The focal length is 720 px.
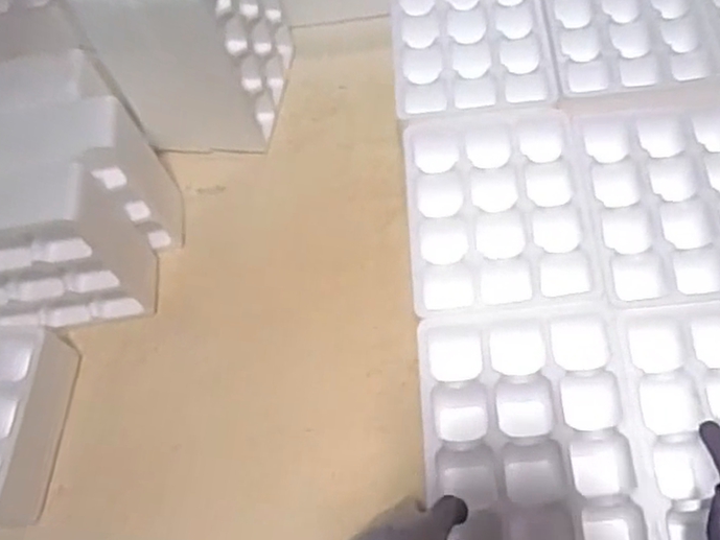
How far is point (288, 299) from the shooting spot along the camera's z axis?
0.82 meters

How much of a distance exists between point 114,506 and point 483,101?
59.1 centimetres

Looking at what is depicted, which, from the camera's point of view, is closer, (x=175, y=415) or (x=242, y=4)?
(x=175, y=415)

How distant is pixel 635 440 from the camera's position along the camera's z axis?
1.984ft

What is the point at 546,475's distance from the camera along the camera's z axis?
2.145 ft

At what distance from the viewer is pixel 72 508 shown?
2.402ft

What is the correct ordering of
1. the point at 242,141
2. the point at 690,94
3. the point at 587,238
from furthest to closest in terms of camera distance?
the point at 242,141 → the point at 690,94 → the point at 587,238

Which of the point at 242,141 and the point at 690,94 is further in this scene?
the point at 242,141

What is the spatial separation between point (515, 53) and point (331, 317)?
0.39 m

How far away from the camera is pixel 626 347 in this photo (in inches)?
25.66

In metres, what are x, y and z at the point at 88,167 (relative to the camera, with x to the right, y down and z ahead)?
(-0.265, -0.100, 0.742)

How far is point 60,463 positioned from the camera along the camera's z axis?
2.482 ft

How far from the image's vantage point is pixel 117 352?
2.673ft

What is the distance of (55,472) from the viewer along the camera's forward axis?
2.463ft

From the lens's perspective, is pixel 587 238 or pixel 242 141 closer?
pixel 587 238

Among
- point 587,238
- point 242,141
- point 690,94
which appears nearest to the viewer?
point 587,238

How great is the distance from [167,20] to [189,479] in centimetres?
48.1

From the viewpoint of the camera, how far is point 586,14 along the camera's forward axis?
2.934 ft

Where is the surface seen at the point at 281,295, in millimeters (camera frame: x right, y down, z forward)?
(-86, 29, 823)

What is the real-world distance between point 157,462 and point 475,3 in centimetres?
67.2

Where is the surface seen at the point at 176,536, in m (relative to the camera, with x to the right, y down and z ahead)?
(-0.173, 0.255, 0.696)

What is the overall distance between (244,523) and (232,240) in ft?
1.09

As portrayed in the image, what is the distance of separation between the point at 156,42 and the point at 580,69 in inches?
19.06
